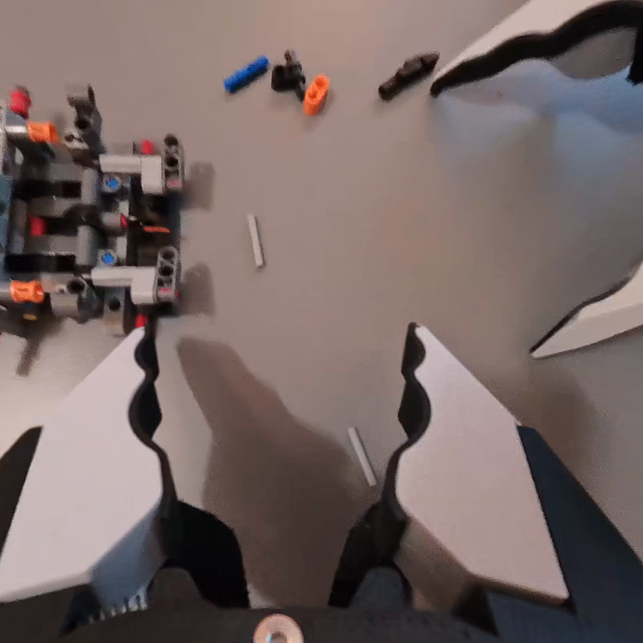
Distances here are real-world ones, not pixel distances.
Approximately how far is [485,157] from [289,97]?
0.096 meters

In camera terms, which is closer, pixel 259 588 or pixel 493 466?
pixel 493 466

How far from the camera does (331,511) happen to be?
0.151 m

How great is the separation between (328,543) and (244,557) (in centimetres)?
3.3

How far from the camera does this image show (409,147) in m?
0.203

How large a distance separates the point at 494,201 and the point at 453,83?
0.058 metres

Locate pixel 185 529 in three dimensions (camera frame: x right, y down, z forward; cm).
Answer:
(-5.2, 8.0, 14.0)

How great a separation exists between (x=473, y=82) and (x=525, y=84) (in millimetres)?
26

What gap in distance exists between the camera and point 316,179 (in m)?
0.191

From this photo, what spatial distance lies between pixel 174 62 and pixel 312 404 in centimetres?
17.3

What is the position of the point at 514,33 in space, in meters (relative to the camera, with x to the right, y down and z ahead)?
(0.074, -0.111, 0.180)

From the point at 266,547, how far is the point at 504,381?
120mm

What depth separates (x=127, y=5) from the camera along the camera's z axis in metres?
0.203

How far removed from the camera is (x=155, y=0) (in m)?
0.206

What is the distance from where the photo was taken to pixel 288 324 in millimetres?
170

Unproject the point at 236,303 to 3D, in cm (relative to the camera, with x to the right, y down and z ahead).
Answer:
(-3.7, -0.6, 16.9)

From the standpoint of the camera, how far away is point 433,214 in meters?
0.195

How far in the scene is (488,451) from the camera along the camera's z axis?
0.270 feet

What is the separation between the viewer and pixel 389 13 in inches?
8.76
